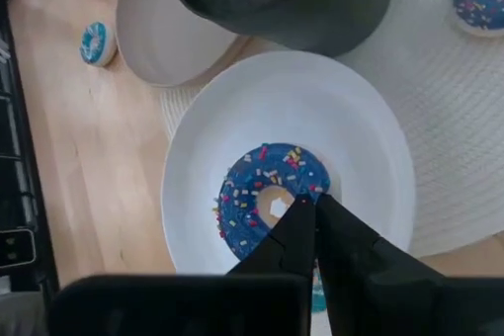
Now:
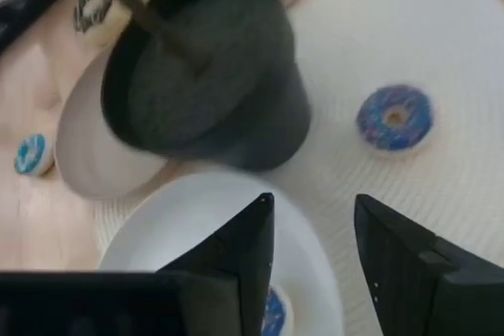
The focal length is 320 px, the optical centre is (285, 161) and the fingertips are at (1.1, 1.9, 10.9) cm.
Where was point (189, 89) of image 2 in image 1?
out of view
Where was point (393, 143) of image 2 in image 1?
[495, 19]
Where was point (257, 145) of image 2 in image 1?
[332, 20]
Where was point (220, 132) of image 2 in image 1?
[293, 1]
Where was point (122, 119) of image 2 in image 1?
out of view
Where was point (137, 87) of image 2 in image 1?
out of view
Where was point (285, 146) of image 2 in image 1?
[360, 25]
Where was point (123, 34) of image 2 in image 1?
out of view
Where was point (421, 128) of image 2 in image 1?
out of view
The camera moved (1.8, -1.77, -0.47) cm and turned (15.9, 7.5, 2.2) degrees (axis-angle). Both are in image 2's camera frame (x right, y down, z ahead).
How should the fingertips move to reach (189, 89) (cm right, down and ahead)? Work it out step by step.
Same point in image 1: out of view, so can't triangulate
Depth by eye ≈ 18.5 cm
Right of the camera = (x - centre x) · depth / focal length = (189 - 285) · 18.5 / 320 = -5.5 cm
Down from the camera = (y - centre y) · depth / focal length = (89 - 161) · 18.5 / 320 = -4.2 cm
From the fingertips = (right, down, depth) - fingertips = (-5.5, -4.2, 18.5) - (1.1, 1.9, 10.9) = (-6.6, -6.1, 7.6) cm
Between the fingers? no
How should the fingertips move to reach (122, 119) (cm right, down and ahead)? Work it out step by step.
Same point in image 1: out of view, so can't triangulate
Depth by eye ≈ 18.9 cm
Right of the camera ≈ -9.8 cm
Down from the camera ≈ -2.5 cm
From the fingertips = (right, down, depth) - fingertips = (-9.8, -2.5, 18.9) - (1.1, 1.9, 10.9) = (-10.9, -4.4, 8.0) cm
Between the fingers? no
